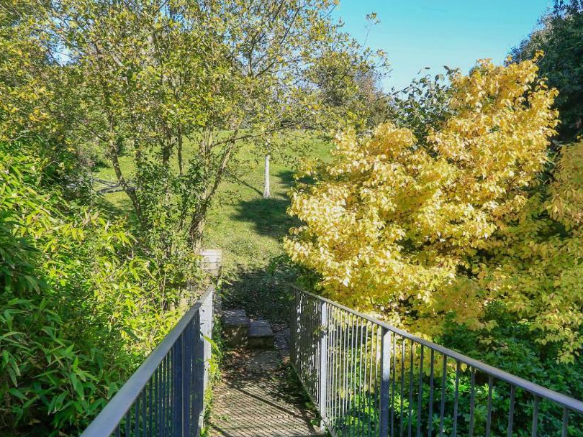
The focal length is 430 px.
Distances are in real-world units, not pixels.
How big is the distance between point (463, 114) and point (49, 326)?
212 inches

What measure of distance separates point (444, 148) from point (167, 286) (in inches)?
152

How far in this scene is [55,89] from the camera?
18.3 ft

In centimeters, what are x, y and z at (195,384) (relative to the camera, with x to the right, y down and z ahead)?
(-62, 108, 277)

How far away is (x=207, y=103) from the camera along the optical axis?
5.35 meters

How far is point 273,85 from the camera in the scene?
6.06 m

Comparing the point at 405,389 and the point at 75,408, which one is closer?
the point at 75,408

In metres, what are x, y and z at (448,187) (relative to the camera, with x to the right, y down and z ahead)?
(2.05, -0.39, 5.50)

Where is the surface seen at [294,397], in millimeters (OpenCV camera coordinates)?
(47, 2139, 4981)

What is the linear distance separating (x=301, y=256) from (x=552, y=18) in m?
8.43

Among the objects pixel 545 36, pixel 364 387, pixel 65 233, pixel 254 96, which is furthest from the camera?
pixel 545 36

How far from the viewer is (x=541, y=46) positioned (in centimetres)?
924

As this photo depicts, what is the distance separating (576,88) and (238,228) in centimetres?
988

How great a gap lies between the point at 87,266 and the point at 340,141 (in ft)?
10.5

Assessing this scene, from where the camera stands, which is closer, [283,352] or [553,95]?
[553,95]

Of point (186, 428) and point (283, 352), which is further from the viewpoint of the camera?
point (283, 352)

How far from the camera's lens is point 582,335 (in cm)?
424

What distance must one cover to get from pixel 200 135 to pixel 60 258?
3.04 m

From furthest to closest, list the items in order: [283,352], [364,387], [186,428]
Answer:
[283,352] > [364,387] > [186,428]

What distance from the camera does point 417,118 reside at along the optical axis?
273 inches

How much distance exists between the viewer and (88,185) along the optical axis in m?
5.69

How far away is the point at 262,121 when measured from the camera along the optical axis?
5.86m

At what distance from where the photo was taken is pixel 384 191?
203 inches
